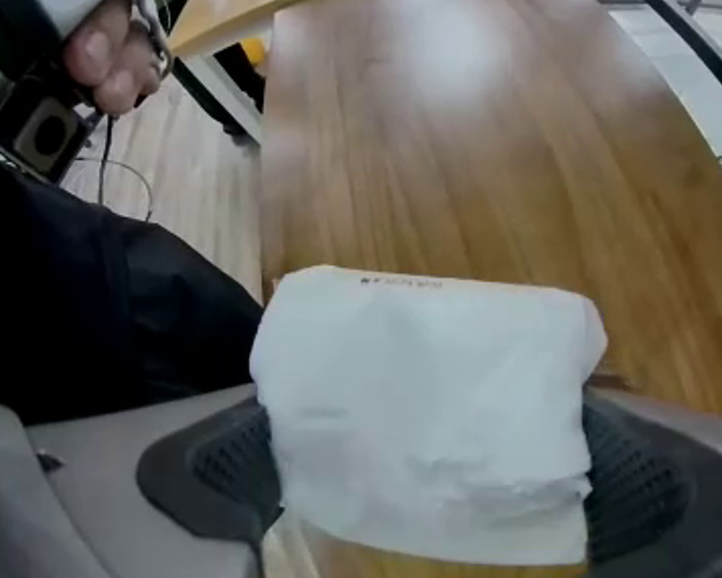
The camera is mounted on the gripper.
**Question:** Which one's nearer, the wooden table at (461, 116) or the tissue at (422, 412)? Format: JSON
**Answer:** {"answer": "tissue"}

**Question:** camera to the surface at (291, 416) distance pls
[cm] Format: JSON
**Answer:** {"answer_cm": 7.5}

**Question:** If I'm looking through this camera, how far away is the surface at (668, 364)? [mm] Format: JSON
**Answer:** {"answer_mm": 214}

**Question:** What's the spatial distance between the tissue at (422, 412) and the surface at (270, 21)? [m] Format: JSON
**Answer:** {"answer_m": 0.817}

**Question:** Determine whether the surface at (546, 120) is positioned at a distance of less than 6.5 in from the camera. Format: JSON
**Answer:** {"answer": false}

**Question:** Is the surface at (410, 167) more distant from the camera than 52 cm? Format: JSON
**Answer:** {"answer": false}

